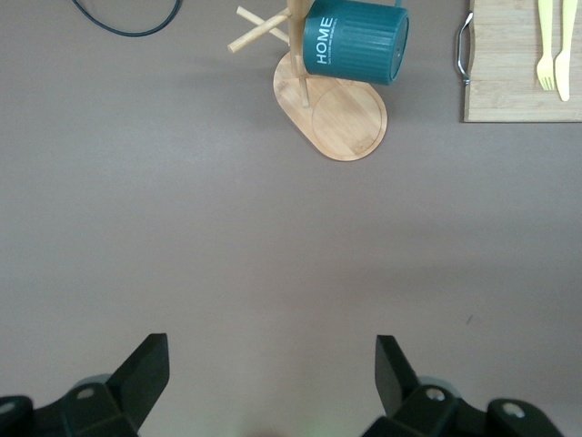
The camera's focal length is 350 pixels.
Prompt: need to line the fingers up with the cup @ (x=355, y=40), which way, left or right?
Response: It's right for the cup @ (x=355, y=40).

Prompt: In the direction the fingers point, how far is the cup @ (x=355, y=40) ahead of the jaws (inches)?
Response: Something like 8.5 in.

